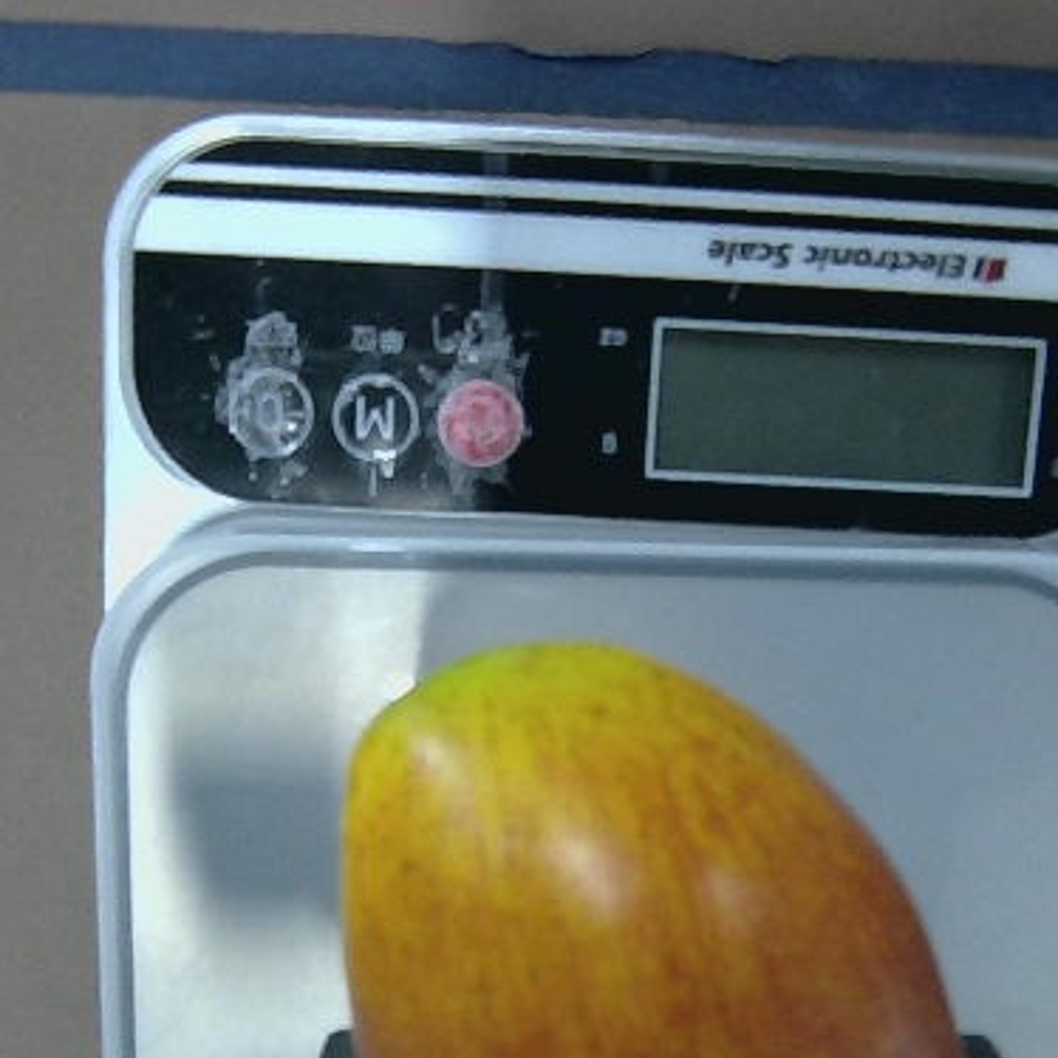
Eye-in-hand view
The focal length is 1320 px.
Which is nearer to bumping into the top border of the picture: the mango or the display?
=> the display
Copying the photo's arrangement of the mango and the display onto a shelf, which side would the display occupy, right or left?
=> right
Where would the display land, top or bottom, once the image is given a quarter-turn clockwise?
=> bottom
